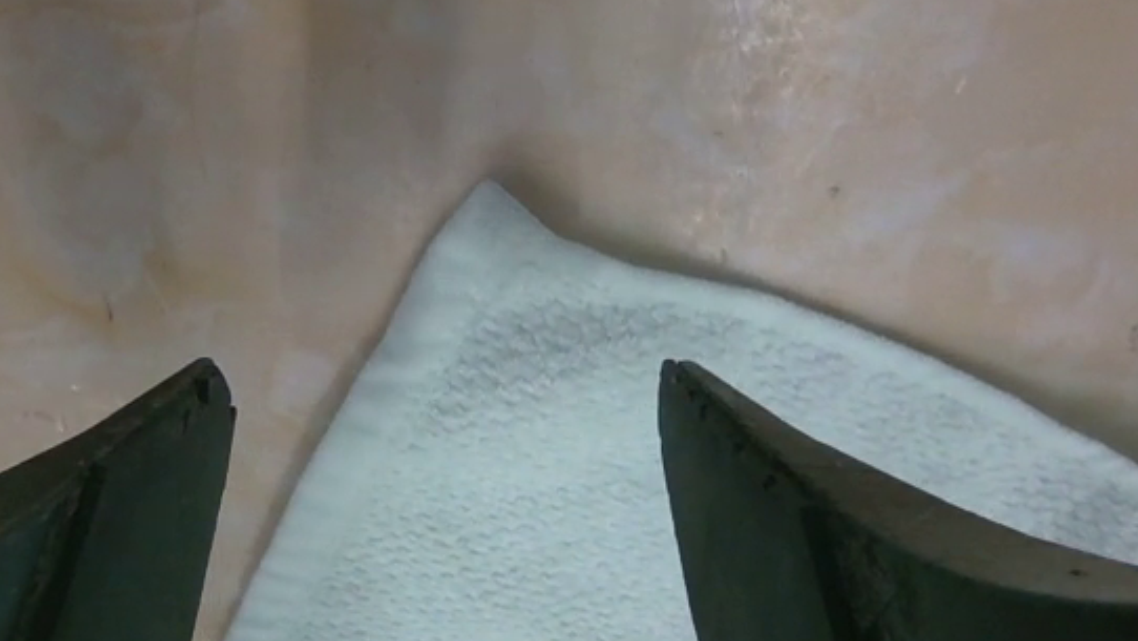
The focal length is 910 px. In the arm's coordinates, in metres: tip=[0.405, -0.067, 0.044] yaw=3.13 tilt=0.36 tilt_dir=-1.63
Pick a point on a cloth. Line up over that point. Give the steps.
Cloth: at (462, 637)
Where the gripper would land: (441, 296)
Offset right in the image ≈ 0.006 m
Offset up in the image ≈ -0.106 m
Image right, in the arm's axes = (cos(yaw), sin(yaw)) = (cos(3.13), sin(3.13)) = (-1.000, 0.012)
Image up, in the arm's axes = (-sin(yaw), cos(yaw)) = (-0.012, -1.000)
Move = offset right × image right + offset up × image up = 0.006 × (-1.000, 0.012) + (-0.106) × (-0.012, -1.000) = (-0.005, 0.106) m
Goal = tip + move = (0.405, -0.067) + (-0.005, 0.106) = (0.400, 0.039) m
Length of the move = √((-0.005)² + 0.106²) = 0.106 m
Lined up to begin with (within 0.02 m)? 0.106 ≥ 0.02, so no
